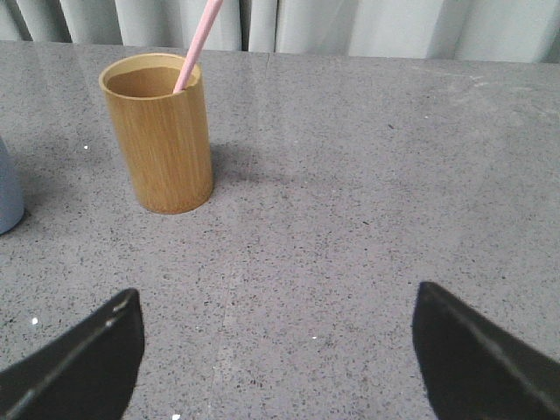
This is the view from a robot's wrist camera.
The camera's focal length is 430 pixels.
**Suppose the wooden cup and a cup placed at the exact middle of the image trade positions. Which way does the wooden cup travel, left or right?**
right

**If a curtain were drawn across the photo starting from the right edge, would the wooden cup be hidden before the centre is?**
no

